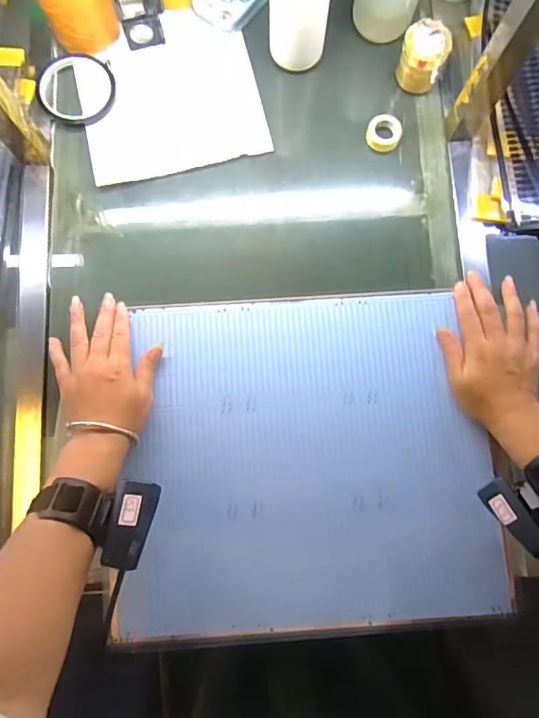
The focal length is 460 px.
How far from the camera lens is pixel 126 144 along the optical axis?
549mm

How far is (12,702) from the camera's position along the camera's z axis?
0.278m

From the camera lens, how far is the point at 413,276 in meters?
0.525

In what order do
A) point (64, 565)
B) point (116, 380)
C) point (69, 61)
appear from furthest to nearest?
point (69, 61) > point (116, 380) > point (64, 565)

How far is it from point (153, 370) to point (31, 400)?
13.9cm

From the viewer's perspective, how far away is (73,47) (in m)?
0.553

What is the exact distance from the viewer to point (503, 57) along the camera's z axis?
424mm

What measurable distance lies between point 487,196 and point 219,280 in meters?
0.326

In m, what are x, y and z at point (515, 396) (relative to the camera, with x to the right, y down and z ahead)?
(0.242, 0.037, 0.452)

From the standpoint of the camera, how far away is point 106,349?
475 millimetres

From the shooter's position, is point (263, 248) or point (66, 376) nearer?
point (66, 376)

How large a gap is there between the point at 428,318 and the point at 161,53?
45.4cm

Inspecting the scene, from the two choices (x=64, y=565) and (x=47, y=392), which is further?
(x=47, y=392)

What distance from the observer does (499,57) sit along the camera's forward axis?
1.420ft

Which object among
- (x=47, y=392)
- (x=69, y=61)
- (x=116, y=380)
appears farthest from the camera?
(x=69, y=61)

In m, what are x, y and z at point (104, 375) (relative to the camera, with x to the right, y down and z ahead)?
(-0.163, 0.016, 0.455)

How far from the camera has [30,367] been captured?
1.654ft

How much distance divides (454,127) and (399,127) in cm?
6.1

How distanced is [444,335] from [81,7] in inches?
21.31

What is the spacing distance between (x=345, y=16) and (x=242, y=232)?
0.304m

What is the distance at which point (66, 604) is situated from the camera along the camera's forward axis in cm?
33.7

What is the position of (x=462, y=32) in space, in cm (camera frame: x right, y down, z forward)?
(24.0, -40.7, 57.3)
